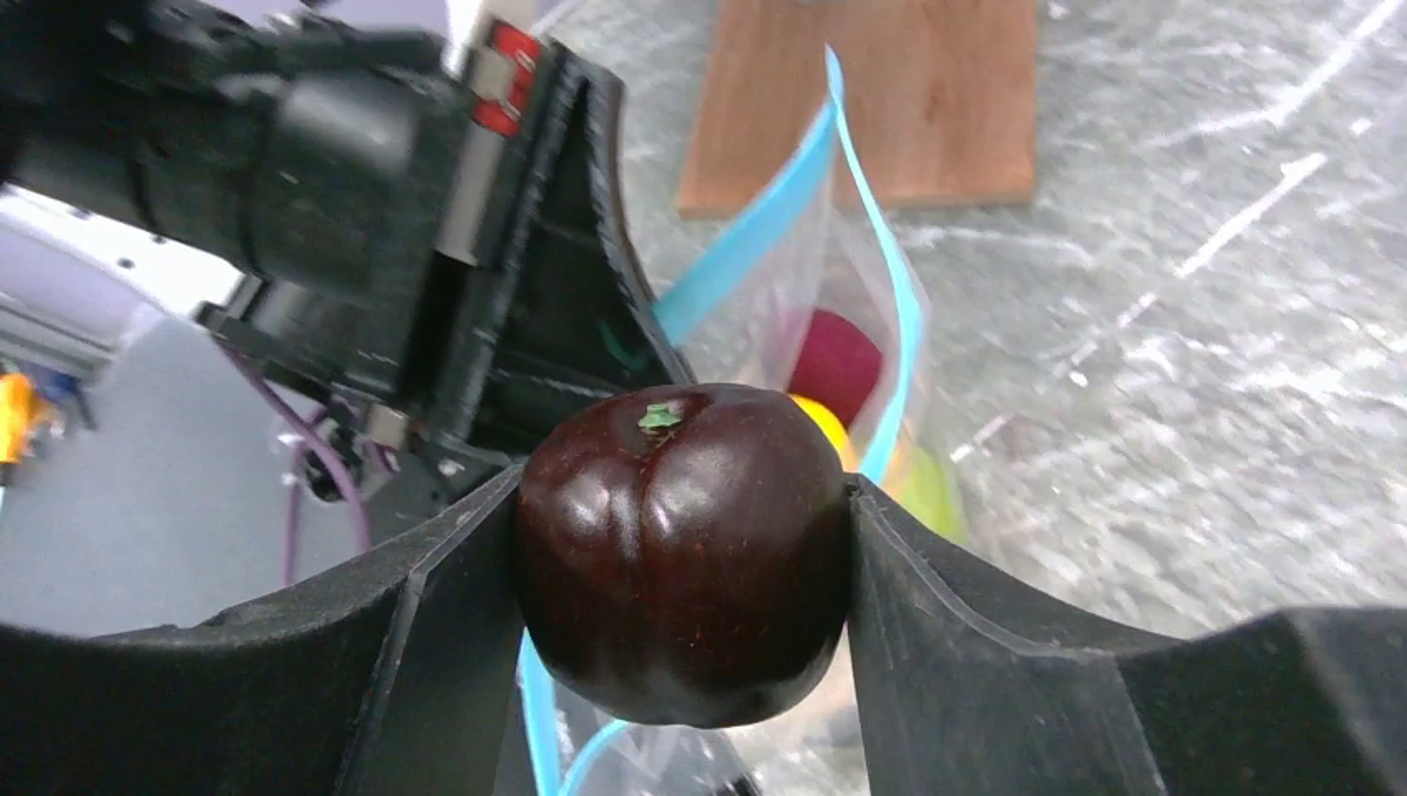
[request] is the red fruit at x=681, y=531 over 3 centimeters wide
Yes or no?
[reply] Yes.
[request] Okay, the brown board versus the red fruit at x=681, y=531: which one's closer to the camera?
[reply] The red fruit.
[request] need distance the red fruit at x=681, y=531 to the brown board at x=934, y=53
Use centimeters.
[reply] 45.0 centimeters.
